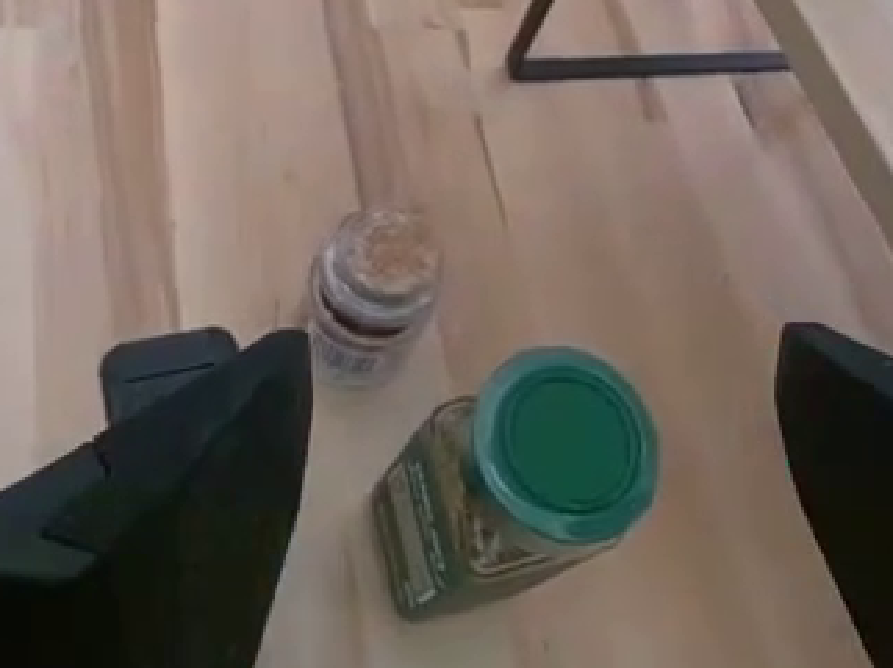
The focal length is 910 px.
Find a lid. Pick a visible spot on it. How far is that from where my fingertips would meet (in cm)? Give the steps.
Where the fingertips would meet: pixel (557, 369), depth ≈ 10.9 cm
Lid: pixel (564, 422), depth ≈ 20.0 cm
Ahead = object depth − fingertip depth = 20.0 − 10.9 = 9.1 cm
Right of the fingertips ≈ 1.0 cm
Down from the fingertips ≈ 2.7 cm
Distance = √(ahead² + right² + down²) = √(9.1² + 1.0² + 2.7²) = 9.5 cm
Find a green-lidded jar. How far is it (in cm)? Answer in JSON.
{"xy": [514, 489], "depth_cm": 18.9}
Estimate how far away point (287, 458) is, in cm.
9.4
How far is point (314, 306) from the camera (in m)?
0.281
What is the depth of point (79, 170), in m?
0.319
